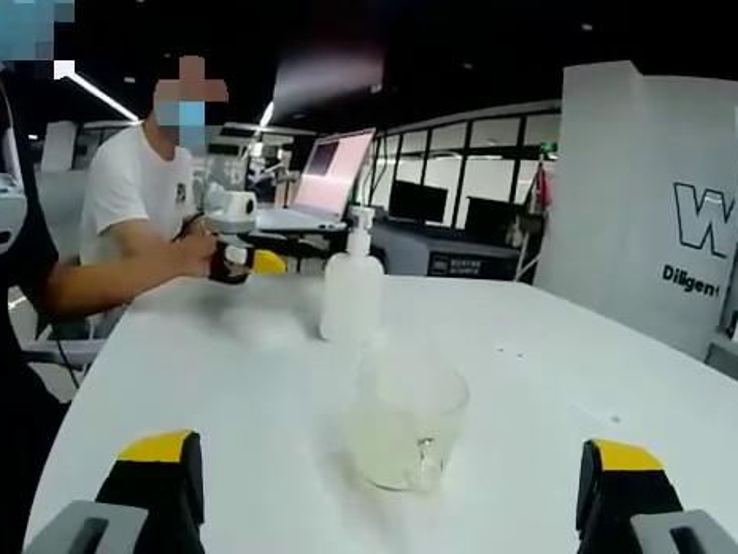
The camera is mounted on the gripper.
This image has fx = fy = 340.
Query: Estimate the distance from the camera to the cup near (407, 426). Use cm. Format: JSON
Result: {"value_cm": 19.2}
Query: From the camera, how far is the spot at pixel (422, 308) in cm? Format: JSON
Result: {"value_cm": 68.9}
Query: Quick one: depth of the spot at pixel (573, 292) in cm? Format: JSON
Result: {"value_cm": 233.3}
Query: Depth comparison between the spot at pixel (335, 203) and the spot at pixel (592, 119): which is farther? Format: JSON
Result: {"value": "spot at pixel (592, 119)"}
